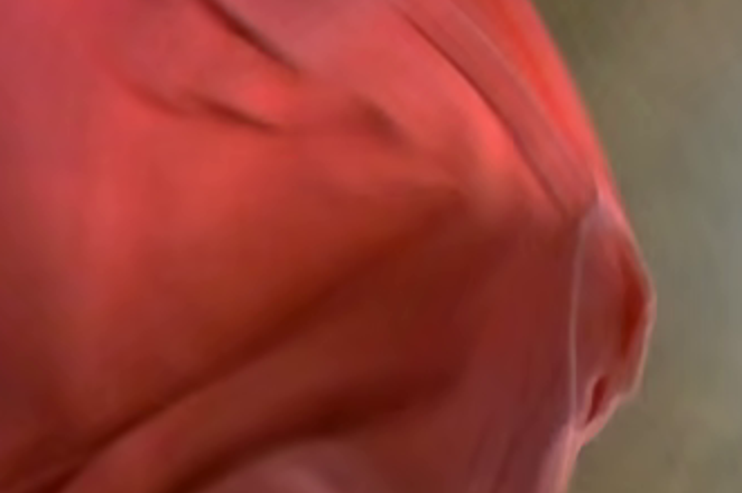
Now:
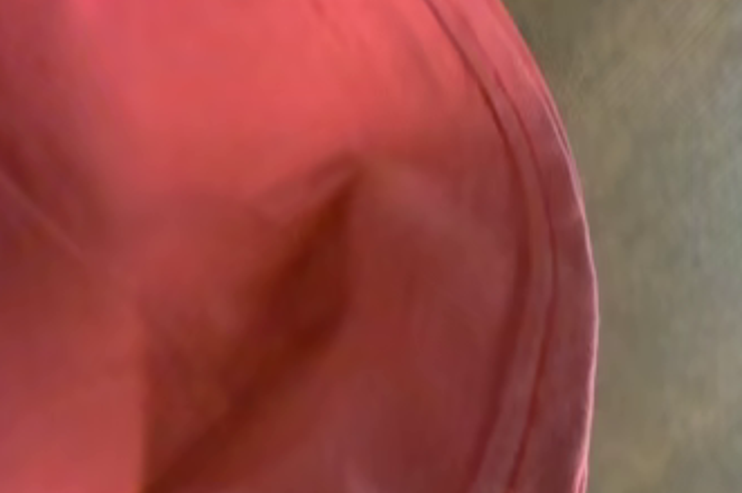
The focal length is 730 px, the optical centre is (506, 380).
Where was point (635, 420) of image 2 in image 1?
[707, 377]
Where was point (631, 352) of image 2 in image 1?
[695, 309]
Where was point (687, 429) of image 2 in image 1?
out of view
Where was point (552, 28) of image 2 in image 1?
[587, 13]
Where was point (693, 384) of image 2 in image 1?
out of view
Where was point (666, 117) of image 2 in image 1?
[702, 80]
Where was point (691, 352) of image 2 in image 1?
out of view
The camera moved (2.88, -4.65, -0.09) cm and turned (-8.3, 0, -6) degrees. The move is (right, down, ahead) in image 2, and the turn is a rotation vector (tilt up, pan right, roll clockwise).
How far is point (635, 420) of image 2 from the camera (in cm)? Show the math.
Match in image 1: (707, 377)
Lens distortion: small
With the camera's turn undone = (707, 377) rotated by (8.3, 0, 6) degrees = (714, 292)
Shift in y = 292 - 420 = -128 px
Pixels from centre = 292 - 380 = -88 px
Depth = (focal length · move down - pixels from centre · move ahead) / shift = (730 · (-4.65) - (-88) · (-0.09)) / (-128) = (-3394.5 - 7.92) / (-128) = -3402.42 / (-128) = 26.6 cm
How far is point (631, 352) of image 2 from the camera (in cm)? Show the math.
Match in image 1: (695, 309)
Lens distortion: small
With the camera's turn undone = (695, 309) rotated by (8.3, 0, 6) degrees = (712, 221)
Shift in y = 221 - 352 = -131 px
Pixels from centre = 221 - 380 = -159 px
Depth = (focal length · move down - pixels from centre · move ahead) / shift = (730 · (-4.65) - (-159) · (-0.09)) / (-131) = (-3394.5 - 14.31) / (-131) = -3408.81 / (-131) = 26.0 cm
